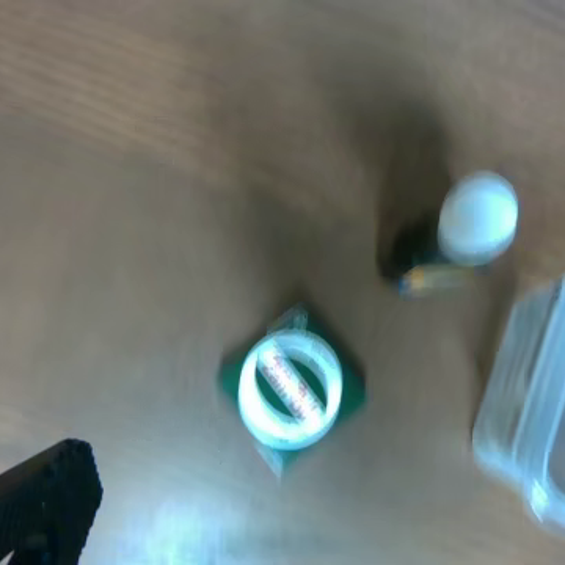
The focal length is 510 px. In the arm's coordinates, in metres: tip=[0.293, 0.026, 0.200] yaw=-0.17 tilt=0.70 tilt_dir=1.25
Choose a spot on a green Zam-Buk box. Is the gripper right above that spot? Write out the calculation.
Green Zam-Buk box: pixel (294, 379)
Where the gripper would land: (280, 424)
Gap right in the picture ≈ 0.007 m
Gap up in the picture ≈ 0.025 m
Picture right, in the arm's axes = (cos(yaw), sin(yaw)) = (cos(-0.17), sin(-0.17)) = (0.986, -0.169)
Picture up, in the arm's axes = (-sin(yaw), cos(yaw)) = (0.169, 0.986)
Move = gap right × picture right + gap up × picture up = 0.007 × (0.986, -0.169) + 0.025 × (0.169, 0.986) = (0.011, 0.023) m
New position = tip + move = (0.293, 0.026) + (0.011, 0.023) = (0.304, 0.049) m
Length of the move = √(0.011² + 0.023²) = 0.025 m
Lined up (within 0.02 m)? 0.025 ≥ 0.02, so no
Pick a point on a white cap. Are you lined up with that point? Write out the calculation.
White cap: pixel (477, 218)
Where the gripper would land: (280, 424)
Gap right in the picture ≈ 0.078 m
Gap up in the picture ≈ 0.089 m
Picture right, in the arm's axes = (cos(yaw), sin(yaw)) = (cos(-0.17), sin(-0.17)) = (0.986, -0.169)
Picture up, in the arm's axes = (-sin(yaw), cos(yaw)) = (0.169, 0.986)
Move = gap right × picture right + gap up × picture up = 0.078 × (0.986, -0.169) + 0.089 × (0.169, 0.986) = (0.092, 0.075) m
New position = tip + move = (0.293, 0.026) + (0.092, 0.075) = (0.385, 0.101) m
Length of the move = √(0.092² + 0.075²) = 0.119 m
Lined up (within 0.02 m)? 0.119 ≥ 0.02, so no
